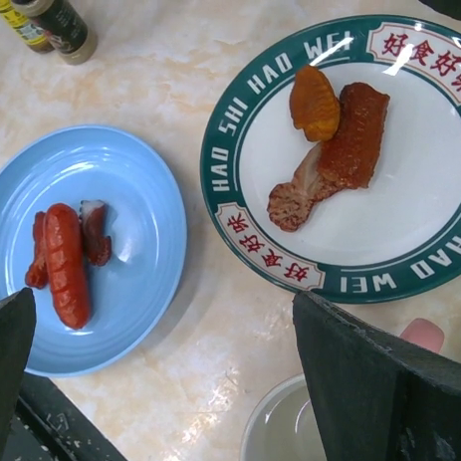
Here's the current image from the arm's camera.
If the gripper shifted slightly right, as seen from its camera, would its distance to the black-lidded jar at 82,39 become smaller or larger? Return JSON.
Answer: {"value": "larger"}
In photo terms, if a rope tied to the green-rimmed plate at 398,234 is pulled leftwards, does the green-rimmed plate at 398,234 move away from the centre or toward the centre? Return JSON.
Answer: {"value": "toward the centre"}
If the gripper swept sideways toward the black-lidded jar, which of its sides, right or left, would the gripper reach first, as seen from the camera? Return JSON.
Answer: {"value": "right"}
